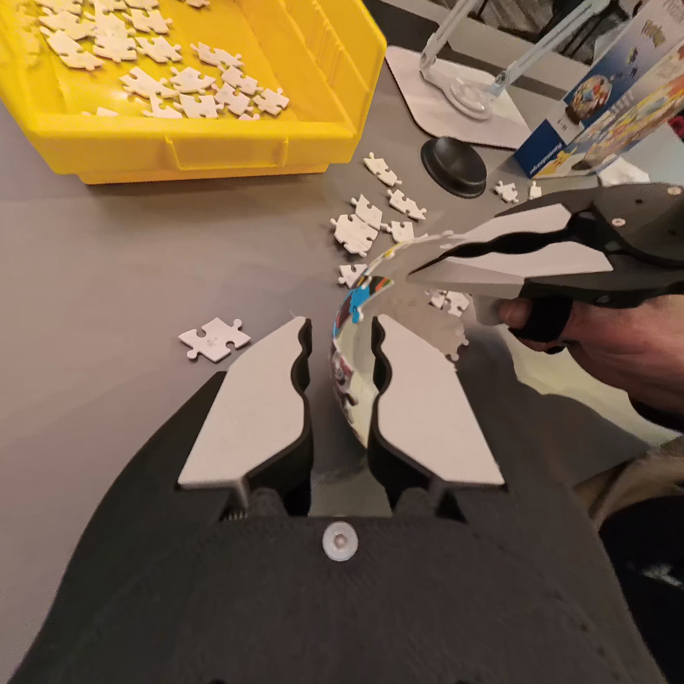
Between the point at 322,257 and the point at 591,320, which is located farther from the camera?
the point at 322,257

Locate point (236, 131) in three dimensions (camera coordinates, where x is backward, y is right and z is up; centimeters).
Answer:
(-18.8, -6.9, 13.8)

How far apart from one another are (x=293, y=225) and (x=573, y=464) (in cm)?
31.5

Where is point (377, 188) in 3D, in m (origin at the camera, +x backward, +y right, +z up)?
(-0.292, 0.036, 0.156)

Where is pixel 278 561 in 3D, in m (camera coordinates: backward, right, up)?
(-0.046, -0.010, -0.036)

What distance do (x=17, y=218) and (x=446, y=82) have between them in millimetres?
502

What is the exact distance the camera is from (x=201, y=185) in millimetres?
227

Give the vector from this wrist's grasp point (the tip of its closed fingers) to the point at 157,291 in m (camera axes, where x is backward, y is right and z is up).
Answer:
(-0.046, -0.121, 0.023)

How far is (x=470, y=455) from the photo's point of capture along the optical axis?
6.7 centimetres

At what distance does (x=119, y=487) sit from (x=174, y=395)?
0.122 meters

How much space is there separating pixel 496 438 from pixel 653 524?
245 mm

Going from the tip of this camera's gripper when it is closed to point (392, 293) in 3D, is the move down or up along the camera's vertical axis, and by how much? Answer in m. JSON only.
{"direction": "up", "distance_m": 0.022}

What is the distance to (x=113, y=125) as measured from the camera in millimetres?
161

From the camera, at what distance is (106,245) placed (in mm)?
188

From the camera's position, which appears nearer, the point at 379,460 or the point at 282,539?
the point at 282,539

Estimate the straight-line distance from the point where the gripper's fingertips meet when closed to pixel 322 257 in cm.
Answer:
11.5

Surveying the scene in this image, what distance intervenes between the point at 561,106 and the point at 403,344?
443 mm

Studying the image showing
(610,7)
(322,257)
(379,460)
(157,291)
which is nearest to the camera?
(379,460)

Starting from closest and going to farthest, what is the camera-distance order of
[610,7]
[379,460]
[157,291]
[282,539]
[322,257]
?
[282,539] → [379,460] → [157,291] → [322,257] → [610,7]

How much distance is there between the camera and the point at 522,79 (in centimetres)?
51.8

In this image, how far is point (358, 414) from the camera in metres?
0.141

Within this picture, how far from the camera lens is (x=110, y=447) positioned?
153mm

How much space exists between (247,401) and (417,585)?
2.27 inches

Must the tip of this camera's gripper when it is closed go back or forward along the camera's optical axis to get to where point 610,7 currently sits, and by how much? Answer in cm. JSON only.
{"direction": "forward", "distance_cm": 195.2}

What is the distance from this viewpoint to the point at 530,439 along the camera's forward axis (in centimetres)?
24.1

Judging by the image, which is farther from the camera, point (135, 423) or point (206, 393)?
point (135, 423)

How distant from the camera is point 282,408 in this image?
7.9cm
